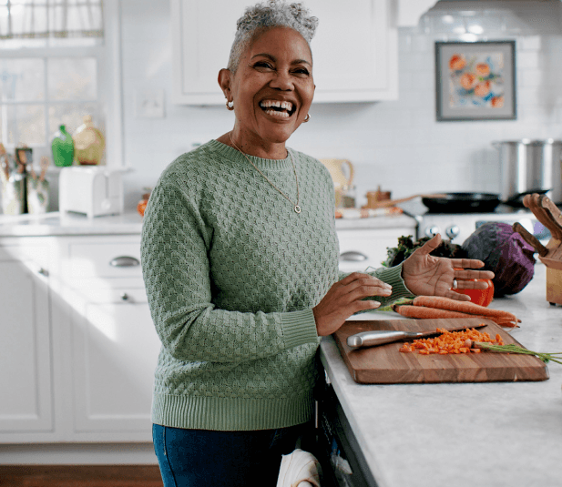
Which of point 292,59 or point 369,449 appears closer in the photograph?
point 369,449

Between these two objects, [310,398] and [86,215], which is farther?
[86,215]

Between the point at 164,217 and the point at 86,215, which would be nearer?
the point at 164,217

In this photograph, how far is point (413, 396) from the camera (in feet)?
3.06

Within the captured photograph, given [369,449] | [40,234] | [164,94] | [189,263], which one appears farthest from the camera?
[164,94]

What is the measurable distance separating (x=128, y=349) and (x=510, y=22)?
2.75 metres

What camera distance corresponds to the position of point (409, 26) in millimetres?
3500

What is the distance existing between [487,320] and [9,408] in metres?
2.47

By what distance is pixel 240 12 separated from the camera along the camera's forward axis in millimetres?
3231

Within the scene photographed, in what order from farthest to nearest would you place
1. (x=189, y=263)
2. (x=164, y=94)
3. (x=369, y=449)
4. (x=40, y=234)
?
(x=164, y=94), (x=40, y=234), (x=189, y=263), (x=369, y=449)

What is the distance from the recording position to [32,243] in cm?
292

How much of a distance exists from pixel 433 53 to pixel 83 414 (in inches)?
106

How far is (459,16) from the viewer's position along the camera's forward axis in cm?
367

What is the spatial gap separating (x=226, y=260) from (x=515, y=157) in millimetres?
2710

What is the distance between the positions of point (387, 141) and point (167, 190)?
272 centimetres

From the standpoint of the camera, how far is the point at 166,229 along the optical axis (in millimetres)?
1147

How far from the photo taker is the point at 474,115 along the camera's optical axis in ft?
12.2

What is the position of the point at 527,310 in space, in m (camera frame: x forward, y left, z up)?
(1.44, -0.55, -0.15)

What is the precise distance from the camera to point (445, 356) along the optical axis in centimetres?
105

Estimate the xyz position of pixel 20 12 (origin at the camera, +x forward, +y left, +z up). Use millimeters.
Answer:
(3659, 1484, 1318)

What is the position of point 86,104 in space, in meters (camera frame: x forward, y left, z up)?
(3.74, 1.13, 0.81)

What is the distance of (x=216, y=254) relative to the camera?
121 cm

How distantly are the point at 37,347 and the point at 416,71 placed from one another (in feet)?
8.21
